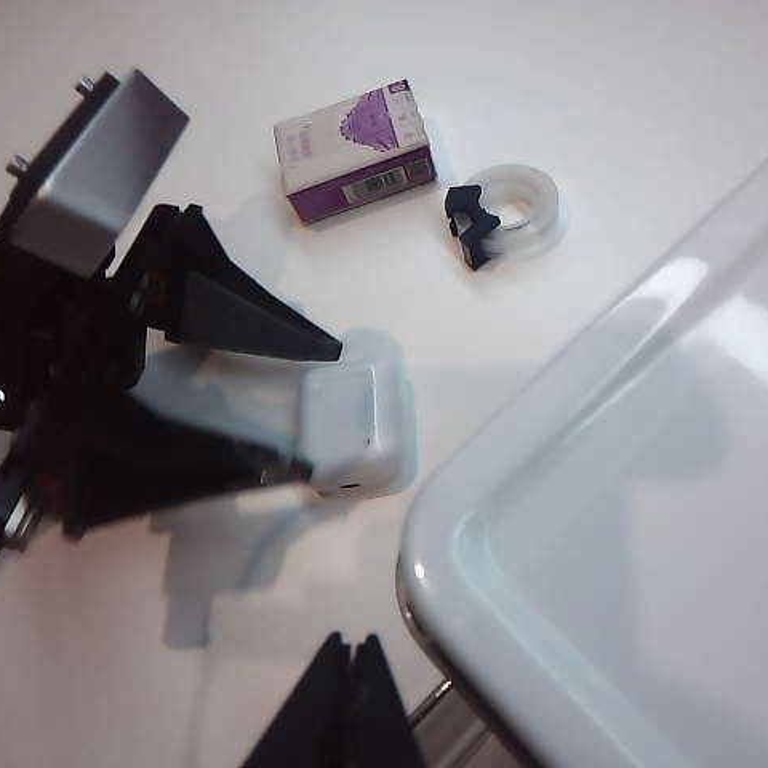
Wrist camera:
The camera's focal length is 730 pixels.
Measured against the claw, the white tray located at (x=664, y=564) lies right.
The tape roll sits 276 millimeters from the gripper's fingertips.
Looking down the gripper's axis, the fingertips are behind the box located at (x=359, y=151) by 294 millimeters.
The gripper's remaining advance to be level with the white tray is 118 millimeters.
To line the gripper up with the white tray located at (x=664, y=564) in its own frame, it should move 88 millimeters to the right and 99 millimeters down.
